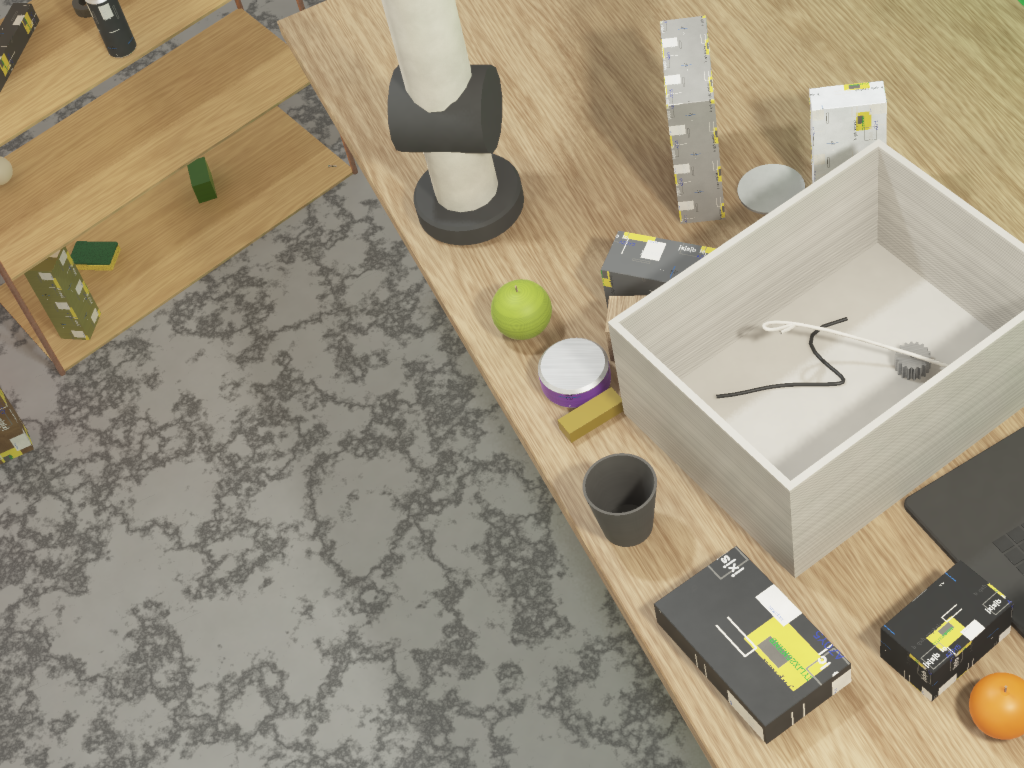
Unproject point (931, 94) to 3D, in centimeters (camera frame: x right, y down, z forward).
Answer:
(55.1, -38.0, 229.4)

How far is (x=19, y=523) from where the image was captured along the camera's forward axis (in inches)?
128.51

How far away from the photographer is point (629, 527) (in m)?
1.901

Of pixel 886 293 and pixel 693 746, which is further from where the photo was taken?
pixel 693 746

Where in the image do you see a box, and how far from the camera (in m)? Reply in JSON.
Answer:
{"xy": [946, 630], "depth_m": 1.752}

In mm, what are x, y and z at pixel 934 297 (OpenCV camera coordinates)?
(504, -103, 2085)

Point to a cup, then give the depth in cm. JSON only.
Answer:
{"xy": [622, 494], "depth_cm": 196.3}

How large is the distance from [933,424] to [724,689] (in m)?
0.362

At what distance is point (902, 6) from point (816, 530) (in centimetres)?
90.2

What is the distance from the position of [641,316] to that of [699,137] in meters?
0.287

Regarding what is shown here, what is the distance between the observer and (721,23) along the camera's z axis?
244.2 cm

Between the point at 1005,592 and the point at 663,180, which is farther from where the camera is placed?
the point at 663,180

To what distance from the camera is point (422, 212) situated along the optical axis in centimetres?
226.1

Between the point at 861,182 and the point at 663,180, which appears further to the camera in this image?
the point at 663,180

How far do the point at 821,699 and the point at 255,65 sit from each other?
84.69 inches

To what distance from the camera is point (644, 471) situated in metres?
1.918

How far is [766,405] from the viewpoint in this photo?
2028 mm

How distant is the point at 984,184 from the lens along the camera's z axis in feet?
7.168

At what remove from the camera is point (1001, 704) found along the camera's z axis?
1.698 m
